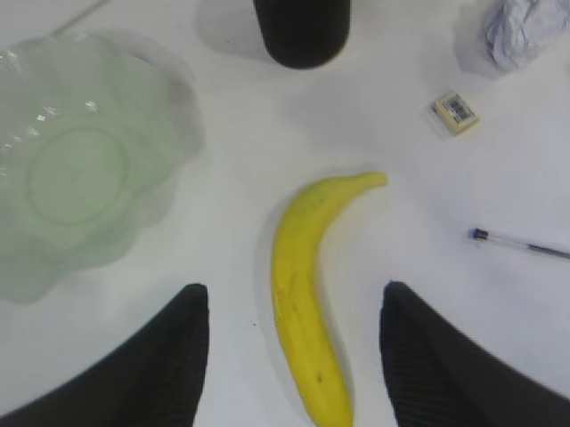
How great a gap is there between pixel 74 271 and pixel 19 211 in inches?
2.98

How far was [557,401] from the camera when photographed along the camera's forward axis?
67 millimetres

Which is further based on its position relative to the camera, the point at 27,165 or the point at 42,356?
the point at 27,165

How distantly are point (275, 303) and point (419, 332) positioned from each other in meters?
0.226

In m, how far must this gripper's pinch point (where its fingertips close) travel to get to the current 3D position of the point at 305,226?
0.202

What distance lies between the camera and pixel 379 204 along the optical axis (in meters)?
0.353

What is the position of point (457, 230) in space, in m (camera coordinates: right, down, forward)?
(0.133, 0.025, 0.341)

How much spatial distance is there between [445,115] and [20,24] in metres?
0.418

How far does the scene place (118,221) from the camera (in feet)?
1.218

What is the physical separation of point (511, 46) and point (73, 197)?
393 millimetres

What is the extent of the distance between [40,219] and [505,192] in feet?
1.262

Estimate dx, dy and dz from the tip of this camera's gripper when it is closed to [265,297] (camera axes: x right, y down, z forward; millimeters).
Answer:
(-18, 46, 224)

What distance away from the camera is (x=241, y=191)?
1.210 ft

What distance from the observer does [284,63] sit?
39.2 cm

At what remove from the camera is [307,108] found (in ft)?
1.255

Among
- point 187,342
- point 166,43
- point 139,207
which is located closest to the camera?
point 187,342

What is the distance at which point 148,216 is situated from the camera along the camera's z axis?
372 mm

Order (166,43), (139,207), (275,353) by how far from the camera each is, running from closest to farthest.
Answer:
1. (275,353)
2. (139,207)
3. (166,43)

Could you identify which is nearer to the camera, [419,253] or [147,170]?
[419,253]

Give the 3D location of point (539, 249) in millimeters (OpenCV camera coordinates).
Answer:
(190, 38, 331)

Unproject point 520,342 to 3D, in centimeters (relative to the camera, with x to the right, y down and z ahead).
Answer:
(16.8, 10.3, 31.7)

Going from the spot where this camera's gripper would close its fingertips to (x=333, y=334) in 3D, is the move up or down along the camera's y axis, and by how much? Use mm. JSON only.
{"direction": "down", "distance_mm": 71}

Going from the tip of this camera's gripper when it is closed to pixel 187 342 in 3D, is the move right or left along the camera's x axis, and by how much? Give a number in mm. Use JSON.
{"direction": "left", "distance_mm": 24}

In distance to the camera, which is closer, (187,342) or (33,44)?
(187,342)

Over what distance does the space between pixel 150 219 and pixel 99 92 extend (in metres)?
0.130

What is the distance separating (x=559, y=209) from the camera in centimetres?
33.8

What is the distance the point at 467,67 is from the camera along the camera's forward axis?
377 millimetres
